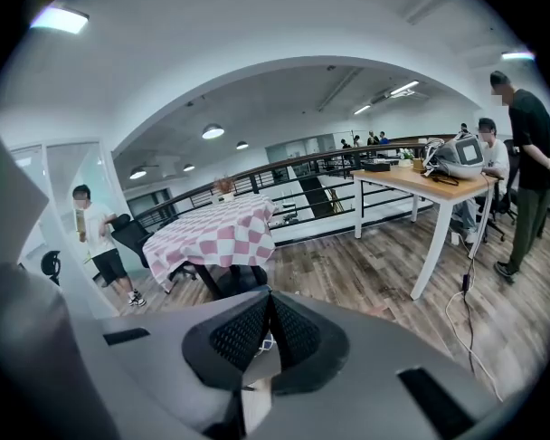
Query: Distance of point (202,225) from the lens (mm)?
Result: Somewhere near 730 millimeters.
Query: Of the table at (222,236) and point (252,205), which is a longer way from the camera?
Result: My answer is point (252,205).
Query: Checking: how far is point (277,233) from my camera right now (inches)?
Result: 71 inches or so.
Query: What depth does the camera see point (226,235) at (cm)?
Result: Somewhere near 59 centimeters.
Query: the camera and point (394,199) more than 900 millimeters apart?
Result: yes
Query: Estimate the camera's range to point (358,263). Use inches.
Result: Roughly 44 inches from the viewpoint.
